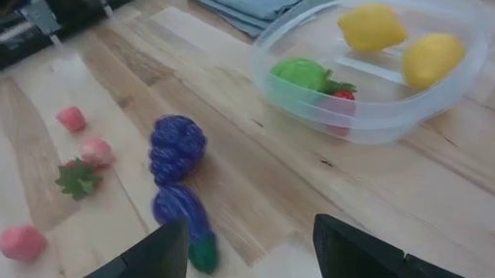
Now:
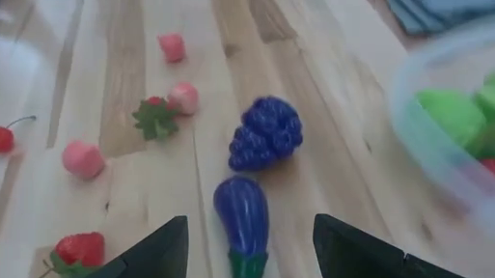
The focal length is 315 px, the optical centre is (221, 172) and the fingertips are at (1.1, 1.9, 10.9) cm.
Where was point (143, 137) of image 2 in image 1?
[73, 200]
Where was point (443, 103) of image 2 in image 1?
[289, 67]
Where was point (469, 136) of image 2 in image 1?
[317, 82]
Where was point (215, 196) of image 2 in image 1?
[154, 212]
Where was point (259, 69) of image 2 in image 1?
[153, 107]
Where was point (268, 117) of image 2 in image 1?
[169, 131]
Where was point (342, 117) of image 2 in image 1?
[231, 113]
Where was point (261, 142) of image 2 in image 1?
[172, 152]
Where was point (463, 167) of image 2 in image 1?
[325, 103]
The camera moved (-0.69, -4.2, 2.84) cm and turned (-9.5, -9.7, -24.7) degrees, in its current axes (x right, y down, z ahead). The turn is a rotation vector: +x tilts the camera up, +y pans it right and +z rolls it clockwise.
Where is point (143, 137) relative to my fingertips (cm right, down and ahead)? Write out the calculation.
Match in image 1: (73, 200)
Lens distortion: small
Without the rotation = (73, 200) rotated by (9.5, 9.7, 24.7) degrees = (143, 99)
Shift in y = 99 - 137 = -38 px
Pixels from centre = 99 - 172 = -73 px
Depth = (focal length · move down - pixels from centre · move ahead) / shift = (315 · (-4.2) - (-73) · 2.84) / (-38) = (-1323 - (-207.32)) / (-38) = -1115.68 / (-38) = 29.4 cm
Right of the camera = (x - centre x) · depth / focal length = (143 - 221) · 29.4 / 315 = -7.3 cm
Down from the camera = (y - centre y) · depth / focal length = (137 - 172) · 29.4 / 315 = -3.3 cm
From the fingertips = (right, down, depth) - fingertips = (-7.3, -3.3, 29.4) - (1.1, 1.9, 10.9) = (-8.4, -5.2, 18.5) cm
Between the fingers? no
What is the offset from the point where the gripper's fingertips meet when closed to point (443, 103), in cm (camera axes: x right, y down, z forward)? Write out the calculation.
Match in image 1: (289, 67)
Lens distortion: small
Without the rotation = (289, 67) rotated by (9.5, 9.7, 24.7) degrees = (409, 54)
Shift in y = 54 - 103 = -49 px
Pixels from centre = 54 - 172 = -118 px
Depth = (focal length · move down - pixels from centre · move ahead) / shift = (315 · (-4.2) - (-118) · 2.84) / (-49) = (-1323 - (-335.12)) / (-49) = -987.88 / (-49) = 20.2 cm
Right of the camera = (x - centre x) · depth / focal length = (443 - 221) · 20.2 / 315 = 14.2 cm
Down from the camera = (y - centre y) · depth / focal length = (103 - 172) · 20.2 / 315 = -4.4 cm
From the fingertips = (right, down, depth) - fingertips = (14.2, -4.4, 20.2) - (1.1, 1.9, 10.9) = (13.1, -6.3, 9.3) cm
Between the fingers? no
